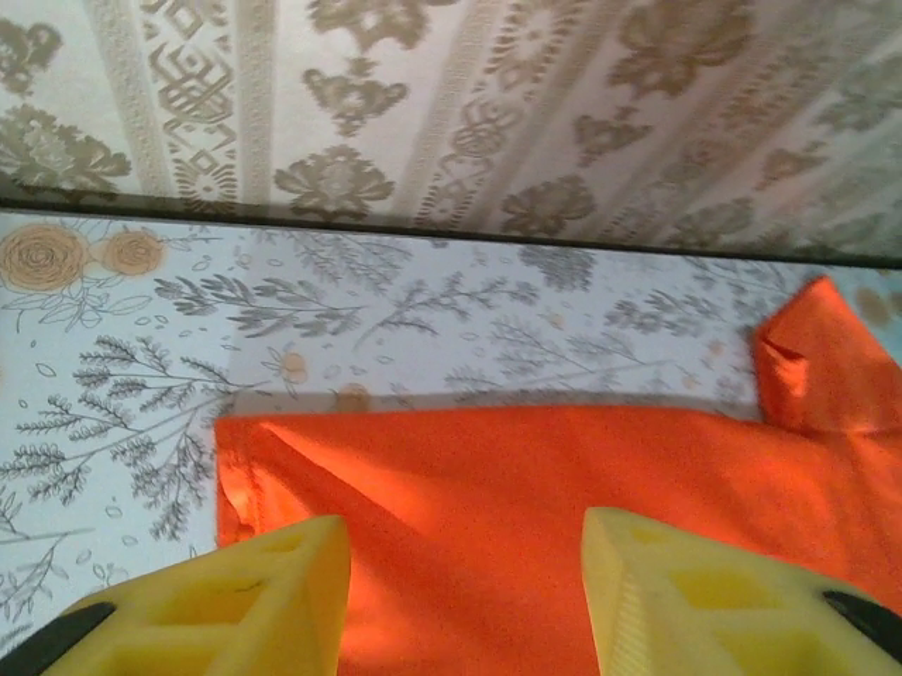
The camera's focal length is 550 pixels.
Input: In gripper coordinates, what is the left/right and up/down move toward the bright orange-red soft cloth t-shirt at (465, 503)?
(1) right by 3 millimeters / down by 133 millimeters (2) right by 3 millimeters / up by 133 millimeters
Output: 1
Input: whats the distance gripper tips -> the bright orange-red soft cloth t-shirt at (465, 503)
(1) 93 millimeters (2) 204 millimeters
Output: 2
